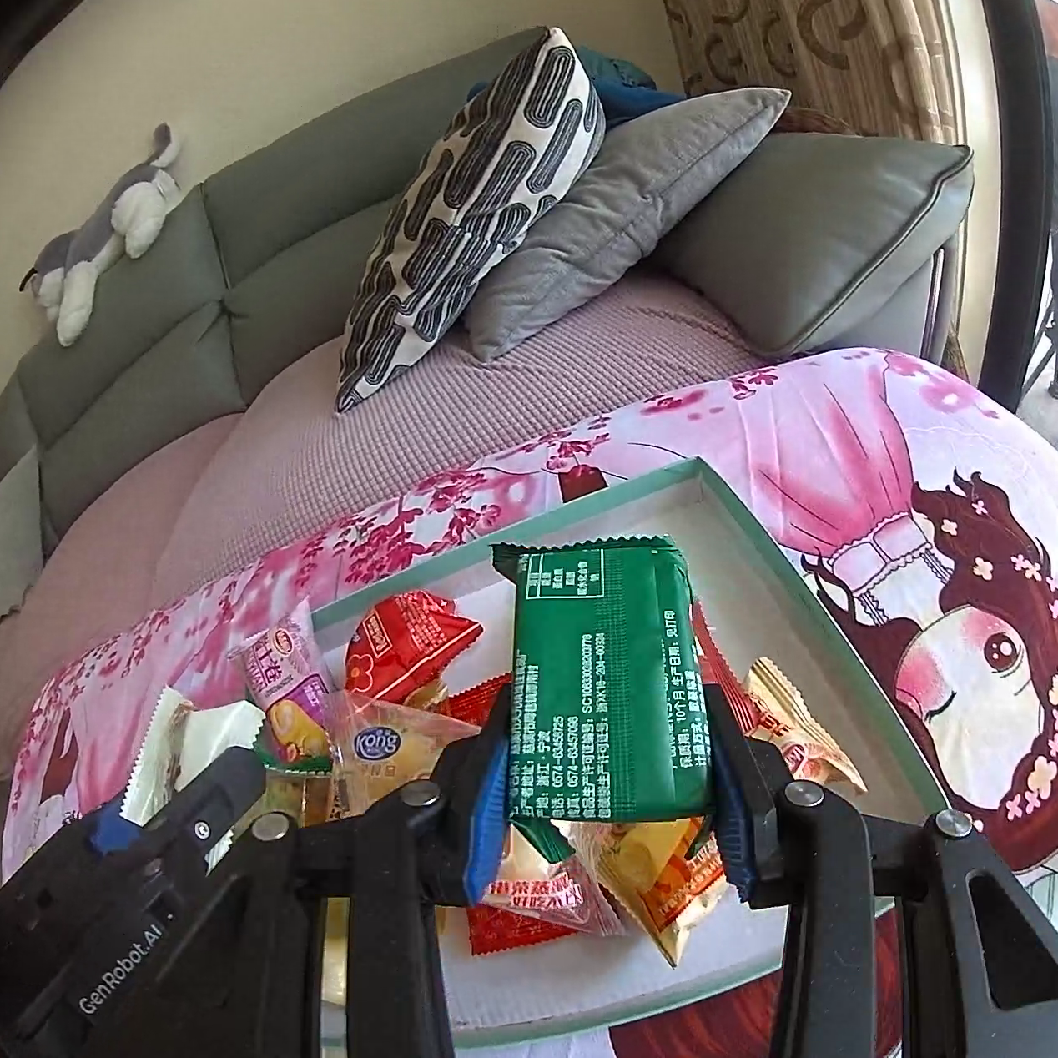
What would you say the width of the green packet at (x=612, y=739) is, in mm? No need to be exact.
38
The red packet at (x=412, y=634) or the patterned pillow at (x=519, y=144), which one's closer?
red packet
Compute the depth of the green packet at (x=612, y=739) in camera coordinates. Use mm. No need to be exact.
96
